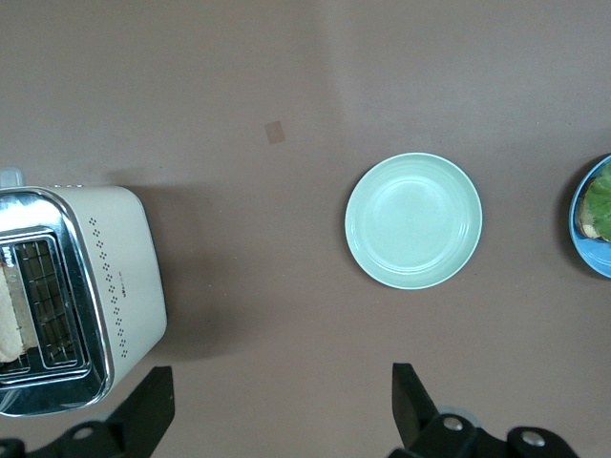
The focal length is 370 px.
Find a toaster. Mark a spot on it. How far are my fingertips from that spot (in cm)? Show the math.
Where the fingertips would meet: pixel (285, 372), depth ≈ 16.4 cm
Toaster: pixel (115, 277), depth ≈ 43.4 cm
Forward = object depth - fingertip depth = 43.4 - 16.4 = 27.0 cm
Right of the fingertips ≈ -21.7 cm
Down from the fingertips ≈ -1.0 cm
Total distance = sqrt(forward^2 + right^2 + down^2) = sqrt(27.0^2 + (-21.7)^2 + (-1.0)^2) = 34.7 cm
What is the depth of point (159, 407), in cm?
13.6
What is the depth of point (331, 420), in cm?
60.5
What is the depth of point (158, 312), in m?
0.528
